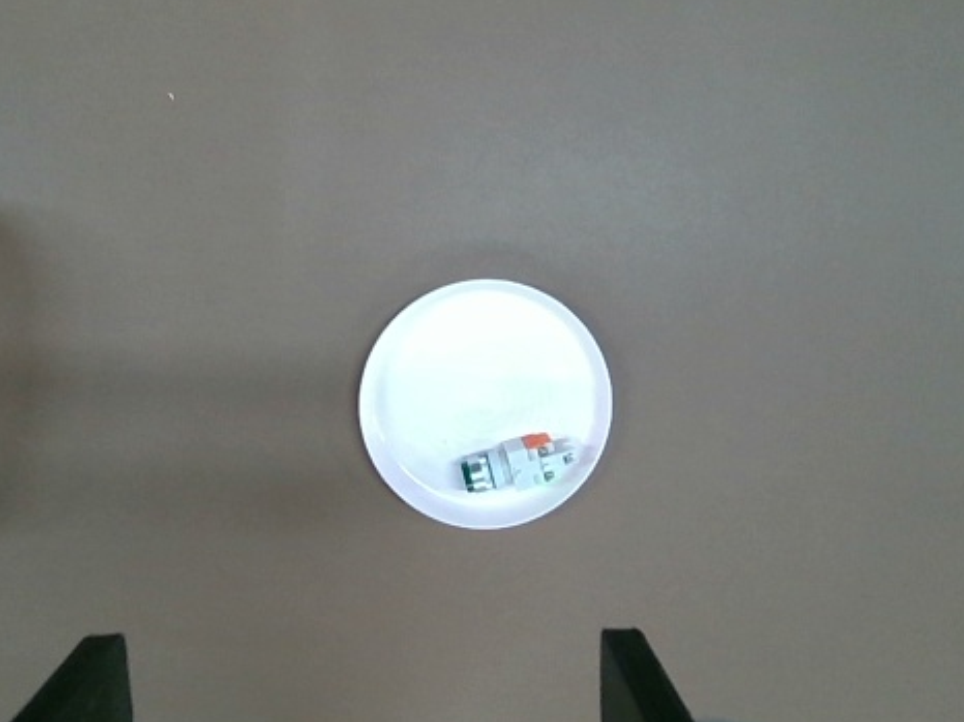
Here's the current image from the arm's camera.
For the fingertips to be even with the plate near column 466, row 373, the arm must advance 0.434 m.
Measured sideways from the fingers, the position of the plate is 0.051 m right.
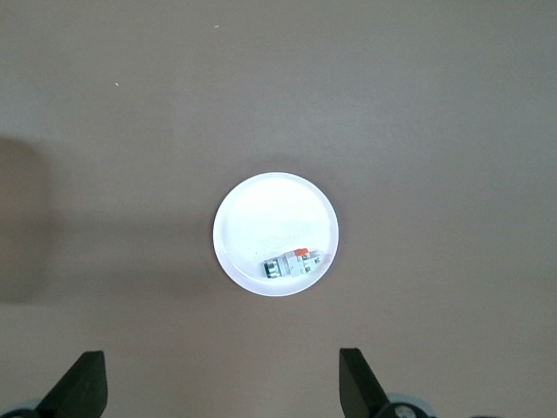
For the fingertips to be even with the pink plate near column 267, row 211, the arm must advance 0.434 m.
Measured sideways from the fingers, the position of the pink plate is 0.043 m right.
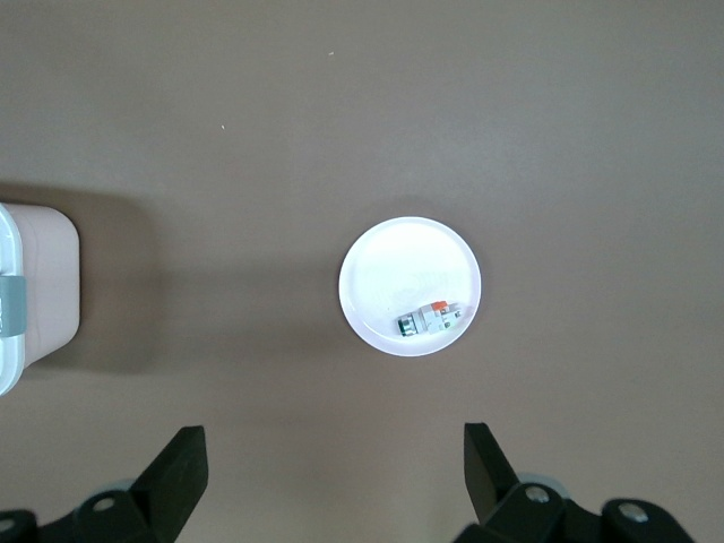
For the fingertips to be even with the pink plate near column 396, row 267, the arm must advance 0.422 m.
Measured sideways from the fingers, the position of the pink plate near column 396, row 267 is 0.057 m right.
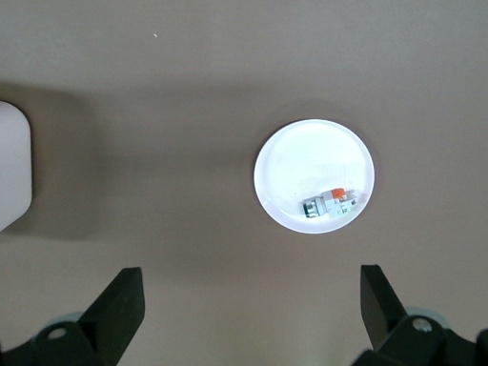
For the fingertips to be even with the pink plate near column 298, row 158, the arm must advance 0.414 m.
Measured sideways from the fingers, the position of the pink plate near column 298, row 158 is 0.049 m right.
